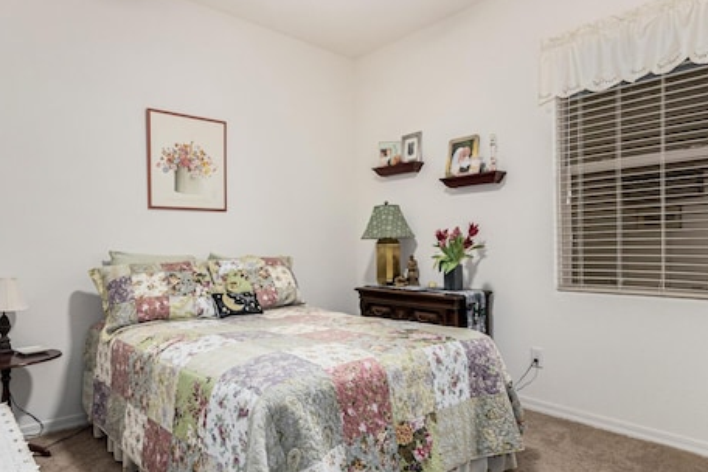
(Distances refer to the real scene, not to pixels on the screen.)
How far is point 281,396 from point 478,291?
2.26 metres

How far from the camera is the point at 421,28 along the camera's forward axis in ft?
13.0

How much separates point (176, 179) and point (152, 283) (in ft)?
3.06

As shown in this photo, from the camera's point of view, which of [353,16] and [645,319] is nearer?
[645,319]

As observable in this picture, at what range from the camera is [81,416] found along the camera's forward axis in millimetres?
2818

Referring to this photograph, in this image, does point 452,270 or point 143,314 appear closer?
point 143,314

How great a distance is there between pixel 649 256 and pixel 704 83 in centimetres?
95

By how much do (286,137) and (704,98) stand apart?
2768 millimetres

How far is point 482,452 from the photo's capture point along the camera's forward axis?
2.09 m

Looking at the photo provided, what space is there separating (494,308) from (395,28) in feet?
7.78

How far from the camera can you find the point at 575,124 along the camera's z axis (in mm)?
3164

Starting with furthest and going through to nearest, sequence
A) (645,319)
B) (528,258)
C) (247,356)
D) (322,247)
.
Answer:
(322,247), (528,258), (645,319), (247,356)

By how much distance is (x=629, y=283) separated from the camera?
294cm

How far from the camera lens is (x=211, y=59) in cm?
351

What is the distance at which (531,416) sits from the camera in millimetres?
3107

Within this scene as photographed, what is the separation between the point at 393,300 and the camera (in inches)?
142

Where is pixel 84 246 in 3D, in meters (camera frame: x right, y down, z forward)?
(-1.69, 0.06, 2.85)

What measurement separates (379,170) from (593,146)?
5.44ft

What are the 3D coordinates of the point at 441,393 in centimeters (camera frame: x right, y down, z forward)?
(36, 65, 198)

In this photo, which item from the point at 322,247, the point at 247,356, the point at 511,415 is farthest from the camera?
the point at 322,247

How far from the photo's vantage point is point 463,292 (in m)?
3.30

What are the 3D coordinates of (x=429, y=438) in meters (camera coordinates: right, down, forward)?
(0.29, 0.80, 1.88)

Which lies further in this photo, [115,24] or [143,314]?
[115,24]
